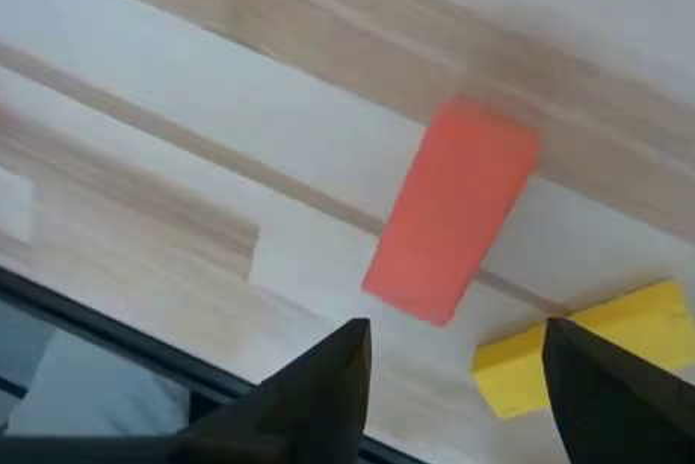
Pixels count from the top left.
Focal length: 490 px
Picture this frame reflected across its horizontal center line. On which side of the orange block located at x=478, y=153, left or right, does the yellow block located at x=642, y=321 land?
=> right
Suppose you tipped the photo onto its side so its top edge faced right. Which of the orange block located at x=478, y=153 or the yellow block located at x=642, y=321 would sit nearer the left edge?
=> the yellow block
Would a line sliding down from the top of the photo reach the yellow block located at x=642, y=321 before the orange block located at x=478, y=153?
=> no
If the yellow block located at x=642, y=321 rolls and bumps the orange block located at x=478, y=153, does the orange block located at x=478, y=153 get pushed right or left as the camera sees it?
=> left
